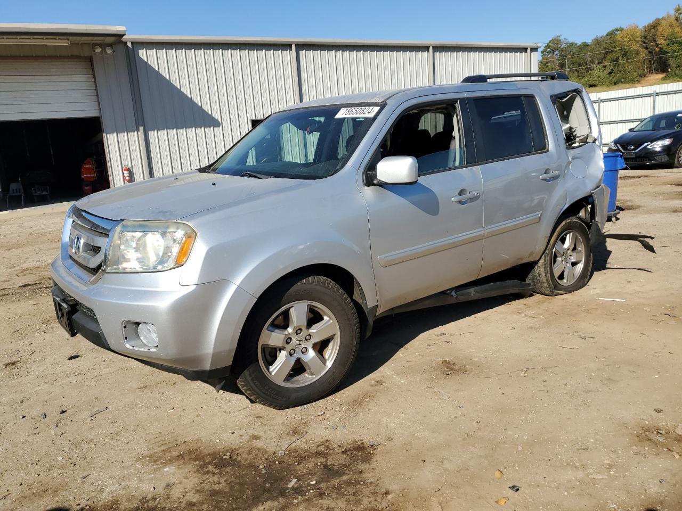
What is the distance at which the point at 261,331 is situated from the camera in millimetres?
3209

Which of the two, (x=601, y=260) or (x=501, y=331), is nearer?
(x=501, y=331)

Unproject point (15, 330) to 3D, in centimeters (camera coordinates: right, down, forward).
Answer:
(-291, 67, 518)

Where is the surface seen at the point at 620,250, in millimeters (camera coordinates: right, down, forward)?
(3411, -55, 7051)

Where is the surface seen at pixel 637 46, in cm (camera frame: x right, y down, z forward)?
(3265, -2303, 6372)

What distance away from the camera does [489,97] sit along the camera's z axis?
15.0 ft

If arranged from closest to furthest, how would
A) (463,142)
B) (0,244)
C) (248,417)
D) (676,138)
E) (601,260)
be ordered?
(248,417) → (463,142) → (601,260) → (0,244) → (676,138)

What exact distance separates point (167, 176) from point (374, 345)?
207 cm

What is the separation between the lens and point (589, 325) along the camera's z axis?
4605mm

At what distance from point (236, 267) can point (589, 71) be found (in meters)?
71.8

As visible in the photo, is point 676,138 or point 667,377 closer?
point 667,377

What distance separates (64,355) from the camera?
4547 mm

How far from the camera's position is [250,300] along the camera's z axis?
3.09 metres

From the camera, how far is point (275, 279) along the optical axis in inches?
125

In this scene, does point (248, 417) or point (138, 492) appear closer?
point (138, 492)

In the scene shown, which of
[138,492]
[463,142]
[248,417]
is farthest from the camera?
[463,142]

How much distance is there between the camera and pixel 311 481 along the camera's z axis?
2785 mm

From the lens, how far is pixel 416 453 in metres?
2.97

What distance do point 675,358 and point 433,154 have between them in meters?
2.15

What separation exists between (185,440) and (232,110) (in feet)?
46.8

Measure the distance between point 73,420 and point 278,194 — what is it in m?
1.86

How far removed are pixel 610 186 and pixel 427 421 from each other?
5.81 m

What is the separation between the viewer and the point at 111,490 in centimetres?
281
